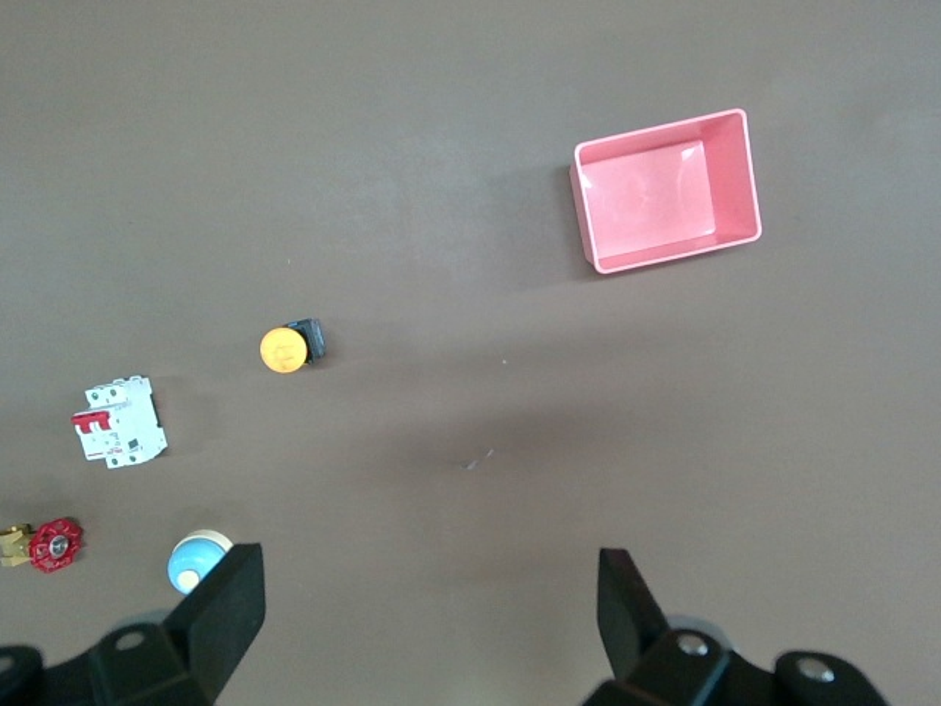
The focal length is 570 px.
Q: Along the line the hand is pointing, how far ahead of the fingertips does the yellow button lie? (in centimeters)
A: 32.2cm.
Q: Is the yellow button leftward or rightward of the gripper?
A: Left.
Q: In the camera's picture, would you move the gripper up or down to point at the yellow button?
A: Up.
